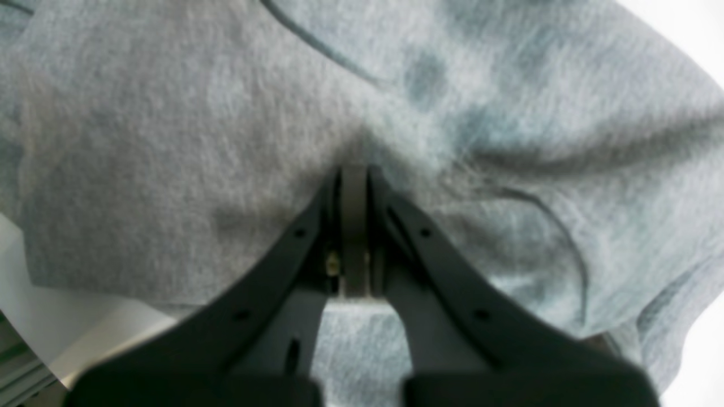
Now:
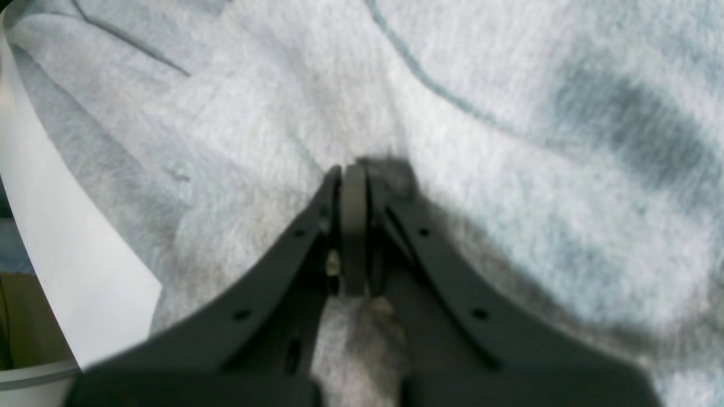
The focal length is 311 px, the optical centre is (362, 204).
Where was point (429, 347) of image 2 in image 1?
on the gripper
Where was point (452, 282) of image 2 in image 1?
on the gripper
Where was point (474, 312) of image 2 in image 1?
on the gripper
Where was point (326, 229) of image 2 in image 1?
on the gripper
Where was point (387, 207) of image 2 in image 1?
on the gripper
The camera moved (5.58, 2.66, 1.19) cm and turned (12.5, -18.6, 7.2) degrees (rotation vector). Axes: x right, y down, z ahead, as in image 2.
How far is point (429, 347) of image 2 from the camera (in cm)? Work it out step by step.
Same point in image 1: it moves with the camera, so can't triangulate
Depth: about 7.3 cm
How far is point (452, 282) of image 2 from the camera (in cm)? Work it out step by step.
Same point in image 1: it moves with the camera, so can't triangulate
Depth: about 6.5 cm
